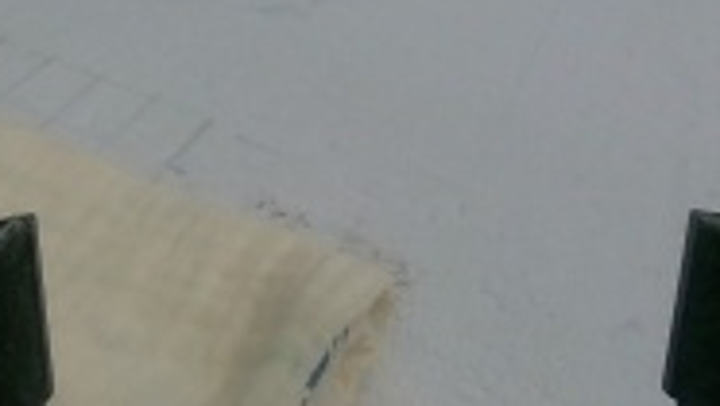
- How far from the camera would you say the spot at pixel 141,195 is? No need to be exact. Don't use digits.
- One hundred ninety-two millimetres
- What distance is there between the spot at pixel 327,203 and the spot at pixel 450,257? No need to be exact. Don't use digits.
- Thirty-six millimetres
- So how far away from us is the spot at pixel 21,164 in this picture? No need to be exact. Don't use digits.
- One hundred ninety-five millimetres
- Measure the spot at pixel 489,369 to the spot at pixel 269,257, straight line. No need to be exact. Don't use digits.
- Fifty-seven millimetres
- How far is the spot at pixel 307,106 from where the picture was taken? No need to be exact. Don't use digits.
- Two hundred fifty-six millimetres
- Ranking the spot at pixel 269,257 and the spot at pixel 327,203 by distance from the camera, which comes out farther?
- The spot at pixel 327,203
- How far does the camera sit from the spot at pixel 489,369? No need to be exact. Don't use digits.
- One hundred ninety-three millimetres
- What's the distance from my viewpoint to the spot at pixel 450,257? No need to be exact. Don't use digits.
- Two hundred seventeen millimetres
